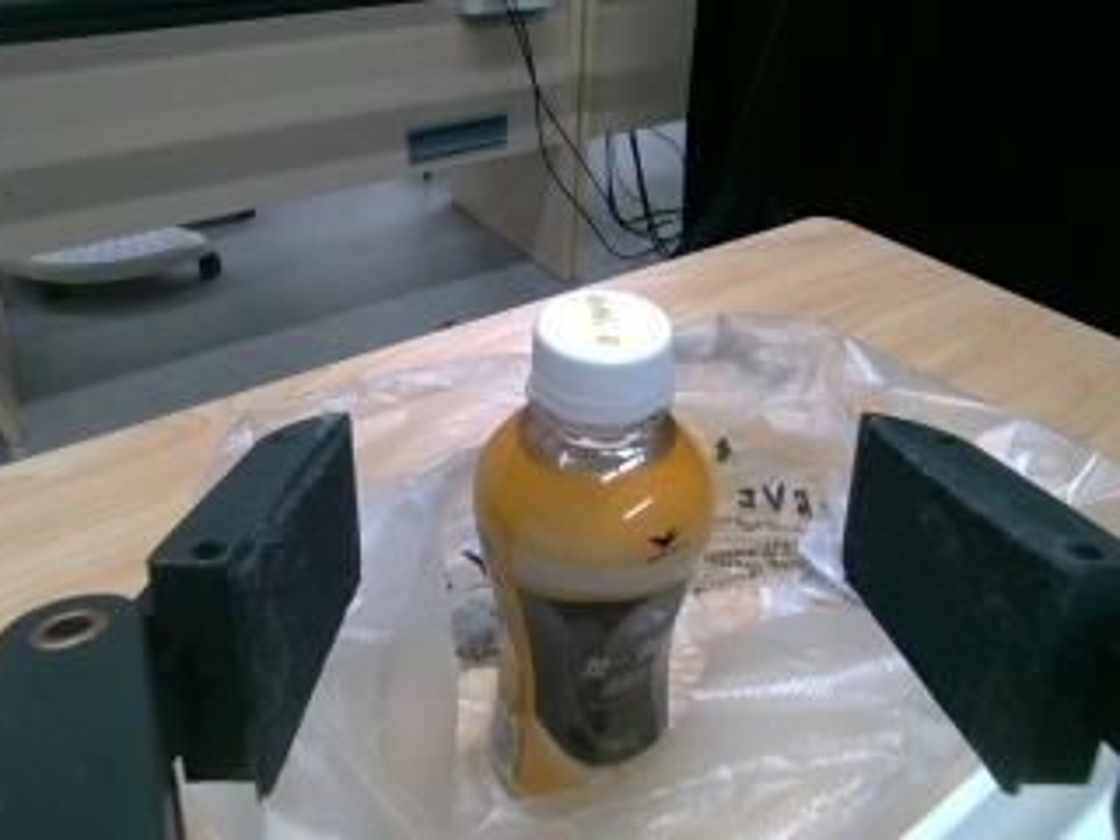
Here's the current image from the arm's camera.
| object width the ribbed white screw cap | 0.028 m. |
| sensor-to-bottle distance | 0.164 m. |
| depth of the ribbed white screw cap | 0.157 m. |
